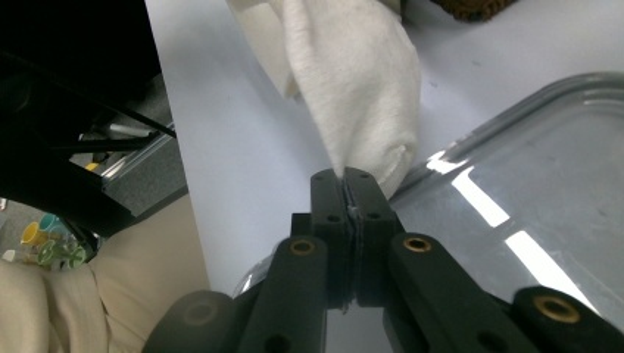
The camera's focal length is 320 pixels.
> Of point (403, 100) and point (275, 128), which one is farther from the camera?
That's point (275, 128).
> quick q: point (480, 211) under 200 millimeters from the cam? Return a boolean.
true
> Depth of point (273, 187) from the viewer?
About 176 millimeters.
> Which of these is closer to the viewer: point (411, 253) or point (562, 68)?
Should be point (411, 253).
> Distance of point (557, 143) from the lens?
Somewhere near 127 millimeters.
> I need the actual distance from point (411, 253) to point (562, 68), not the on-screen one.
Just about 137 millimeters.
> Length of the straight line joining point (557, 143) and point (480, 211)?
Approximately 41 millimeters.
